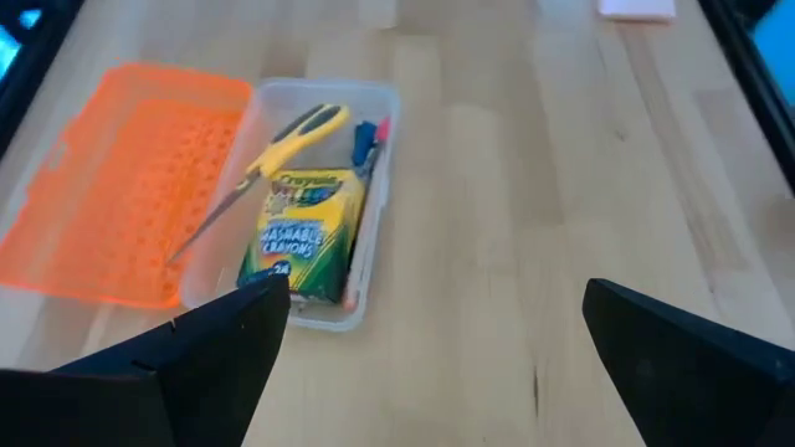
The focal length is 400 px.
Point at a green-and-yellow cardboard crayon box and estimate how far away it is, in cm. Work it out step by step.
Position in the image: (307, 221)
Edges: (258, 217), (352, 242)
Size in pixels = sqrt((352 - 258)^2 + (242 - 217)^2) = 97 px
Physical size ≈ 7.4 cm
Distance from the camera = focal length * physical size / size in pixels = 400 * 7.4 / 97 = 30.5 cm
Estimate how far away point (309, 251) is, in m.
0.282
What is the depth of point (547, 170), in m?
0.348
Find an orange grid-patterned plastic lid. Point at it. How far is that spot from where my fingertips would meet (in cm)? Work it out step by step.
Where the fingertips would meet: pixel (438, 298), depth ≈ 11.0 cm
Orange grid-patterned plastic lid: pixel (117, 204), depth ≈ 34.6 cm
Forward = object depth - fingertip depth = 34.6 - 11.0 = 23.6 cm
Right of the fingertips ≈ -25.7 cm
Down from the fingertips ≈ -4.0 cm
Straight-line distance = sqrt(forward^2 + right^2 + down^2) = sqrt(23.6^2 + (-25.7)^2 + (-4.0)^2) = 35.1 cm
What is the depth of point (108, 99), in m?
0.379
